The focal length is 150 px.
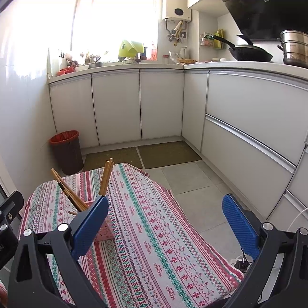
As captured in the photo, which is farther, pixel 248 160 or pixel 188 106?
pixel 188 106

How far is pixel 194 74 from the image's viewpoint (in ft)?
3.313

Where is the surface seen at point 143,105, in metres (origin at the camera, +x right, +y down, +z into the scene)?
(-0.100, -0.425, 1.228)

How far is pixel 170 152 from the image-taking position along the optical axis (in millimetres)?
1318

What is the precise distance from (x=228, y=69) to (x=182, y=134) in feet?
2.864

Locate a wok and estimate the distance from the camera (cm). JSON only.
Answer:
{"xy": [251, 53], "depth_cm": 61.6}

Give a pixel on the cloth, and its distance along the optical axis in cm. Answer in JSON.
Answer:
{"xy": [158, 237], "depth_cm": 36.3}

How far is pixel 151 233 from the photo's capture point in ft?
1.232

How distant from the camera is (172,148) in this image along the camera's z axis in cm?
139.4

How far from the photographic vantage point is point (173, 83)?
119.2 centimetres

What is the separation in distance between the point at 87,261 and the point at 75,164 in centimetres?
92.2

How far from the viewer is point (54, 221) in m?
0.386

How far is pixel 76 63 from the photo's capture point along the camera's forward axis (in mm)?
1298

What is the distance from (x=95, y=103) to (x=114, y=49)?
0.871m

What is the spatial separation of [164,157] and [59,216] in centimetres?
97.4

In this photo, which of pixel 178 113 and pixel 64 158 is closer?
pixel 64 158

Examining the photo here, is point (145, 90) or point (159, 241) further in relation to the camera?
point (145, 90)

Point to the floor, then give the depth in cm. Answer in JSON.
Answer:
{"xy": [194, 205], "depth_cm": 78.1}

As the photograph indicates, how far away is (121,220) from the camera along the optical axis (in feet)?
1.368

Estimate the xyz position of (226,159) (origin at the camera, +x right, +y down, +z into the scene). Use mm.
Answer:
(447, 34, 826)

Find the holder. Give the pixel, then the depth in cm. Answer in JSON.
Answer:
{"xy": [104, 233], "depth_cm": 33.5}
